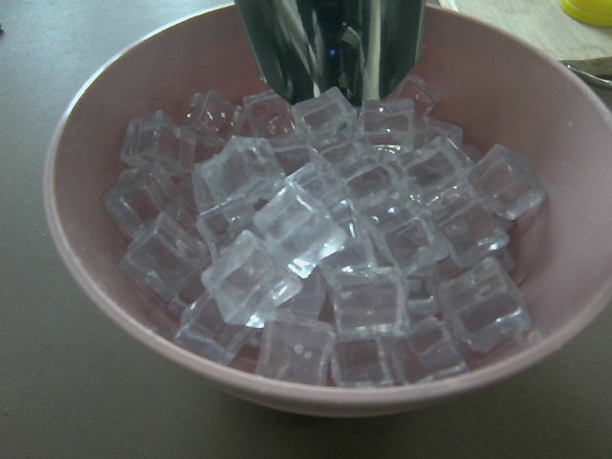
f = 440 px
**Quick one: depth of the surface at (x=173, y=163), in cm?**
20.5cm

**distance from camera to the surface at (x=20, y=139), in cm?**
29.7cm

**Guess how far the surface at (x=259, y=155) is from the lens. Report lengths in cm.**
18.5cm

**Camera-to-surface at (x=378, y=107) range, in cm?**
21.1cm

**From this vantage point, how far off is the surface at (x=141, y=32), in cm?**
37.8cm

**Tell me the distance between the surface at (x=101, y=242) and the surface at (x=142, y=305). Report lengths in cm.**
2.9cm

